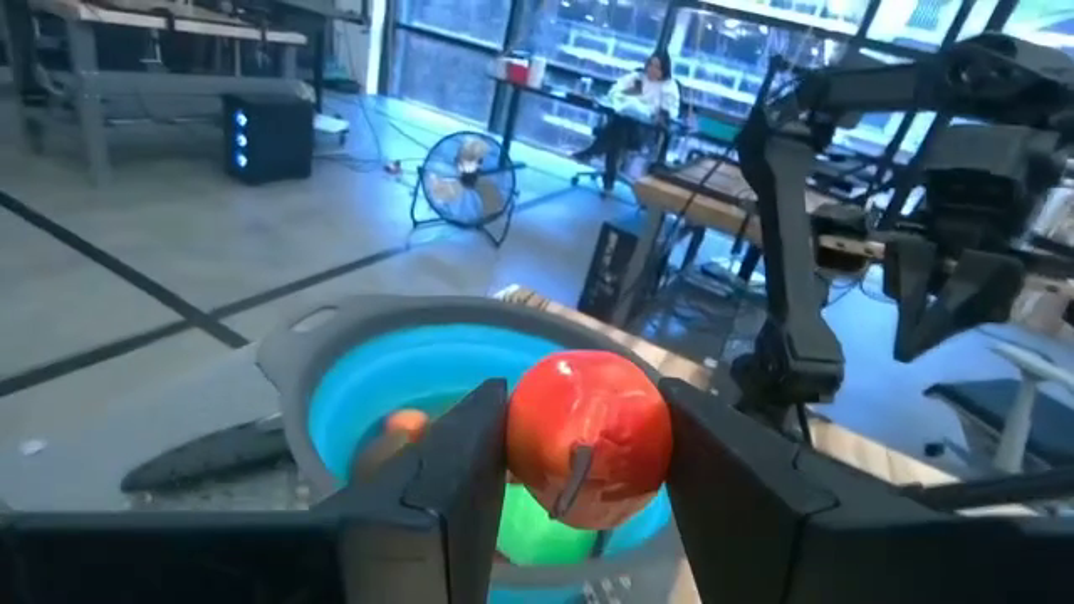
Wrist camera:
depth at the small red-orange fruit: 8.5cm
grip width for the small red-orange fruit: 2.8cm
